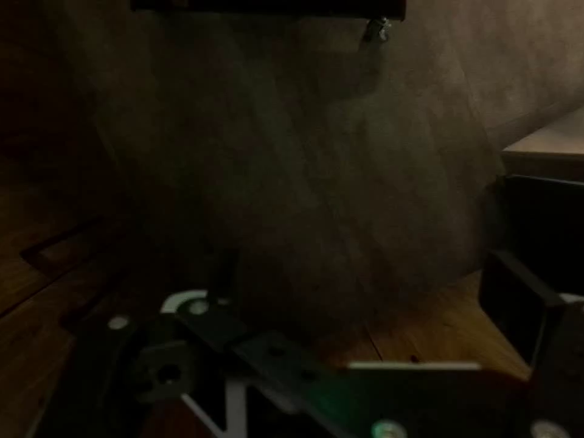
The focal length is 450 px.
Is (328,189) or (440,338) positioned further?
(328,189)

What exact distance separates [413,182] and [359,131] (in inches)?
7.85

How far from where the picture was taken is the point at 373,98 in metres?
1.161

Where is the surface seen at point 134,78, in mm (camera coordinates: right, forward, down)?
(-397, 1114, -354)

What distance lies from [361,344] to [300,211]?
37.0 cm

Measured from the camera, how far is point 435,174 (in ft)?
3.933

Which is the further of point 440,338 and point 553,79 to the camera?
point 553,79

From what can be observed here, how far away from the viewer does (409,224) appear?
1.216 m

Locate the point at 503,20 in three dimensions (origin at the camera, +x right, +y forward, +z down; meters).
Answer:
(0.532, 1.151, -0.502)

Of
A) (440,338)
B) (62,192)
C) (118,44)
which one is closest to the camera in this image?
(62,192)

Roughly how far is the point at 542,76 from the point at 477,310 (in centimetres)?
64.5

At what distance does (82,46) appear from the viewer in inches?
43.06

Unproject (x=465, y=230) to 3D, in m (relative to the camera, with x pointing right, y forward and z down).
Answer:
(0.466, 1.225, 0.030)

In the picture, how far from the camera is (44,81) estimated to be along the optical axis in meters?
0.922

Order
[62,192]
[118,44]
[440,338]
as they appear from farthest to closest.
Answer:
[118,44]
[440,338]
[62,192]

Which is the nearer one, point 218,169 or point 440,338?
point 440,338

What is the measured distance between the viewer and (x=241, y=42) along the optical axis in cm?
112.0

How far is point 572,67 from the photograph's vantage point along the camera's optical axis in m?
1.180

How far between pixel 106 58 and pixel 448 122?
889 mm

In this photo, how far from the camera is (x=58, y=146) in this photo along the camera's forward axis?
84.1 centimetres

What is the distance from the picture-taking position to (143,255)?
3.375 feet

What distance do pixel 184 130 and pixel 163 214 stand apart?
22.7 cm

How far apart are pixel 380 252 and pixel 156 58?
0.771 m
